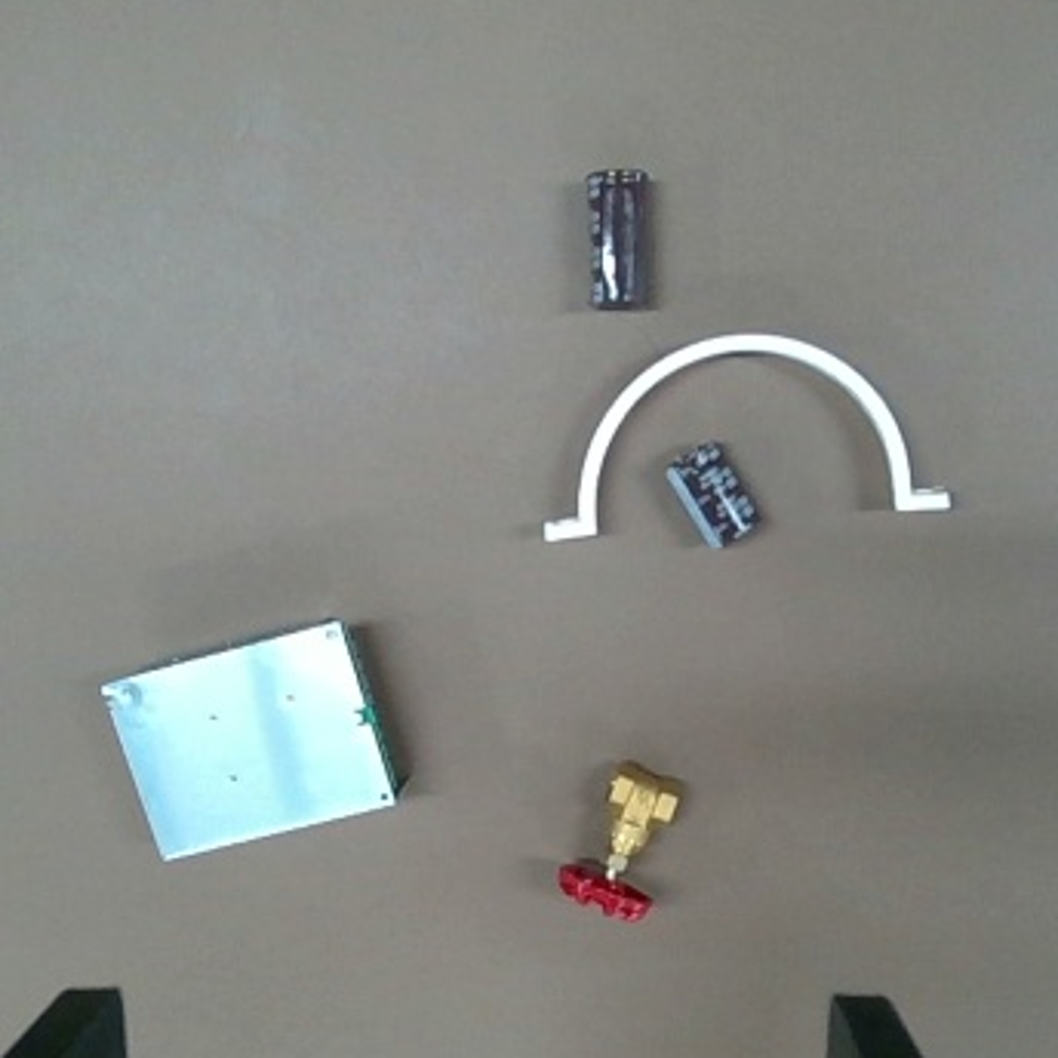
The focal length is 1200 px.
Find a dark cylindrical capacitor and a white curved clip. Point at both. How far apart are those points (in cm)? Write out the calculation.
Dark cylindrical capacitor: at (619, 195), depth ≈ 56.4 cm
White curved clip: at (905, 496), depth ≈ 58.5 cm
Offset across the image ≈ 20.0 cm
Depth offset = 58.5 − 56.4 = 2.1 cm
Straight-line distance = √(offset across the image² + depth offset²) = √(20.0² + 2.1²) = 20.1 cm
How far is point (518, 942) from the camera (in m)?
0.657
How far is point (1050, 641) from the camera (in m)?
0.611
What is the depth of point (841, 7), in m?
0.563
